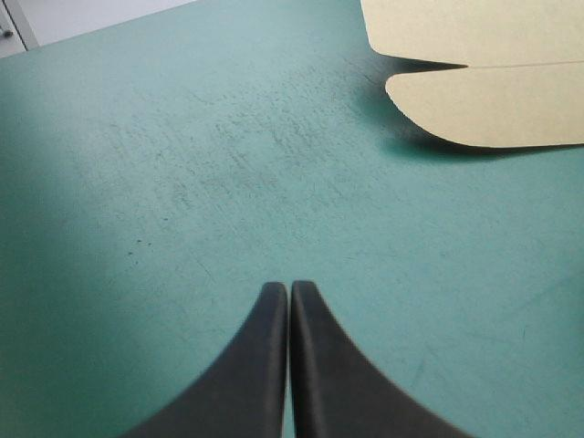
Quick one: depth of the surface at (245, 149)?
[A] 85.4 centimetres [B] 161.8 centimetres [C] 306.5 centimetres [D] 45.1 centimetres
[D] 45.1 centimetres

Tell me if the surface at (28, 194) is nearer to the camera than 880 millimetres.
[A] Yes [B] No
[A] Yes

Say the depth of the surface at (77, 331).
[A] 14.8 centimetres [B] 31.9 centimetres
[B] 31.9 centimetres

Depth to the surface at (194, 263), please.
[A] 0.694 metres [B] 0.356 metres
[B] 0.356 metres

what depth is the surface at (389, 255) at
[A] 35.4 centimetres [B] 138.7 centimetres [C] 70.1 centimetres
[A] 35.4 centimetres

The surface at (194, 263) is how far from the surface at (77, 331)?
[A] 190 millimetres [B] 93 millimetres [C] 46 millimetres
[B] 93 millimetres

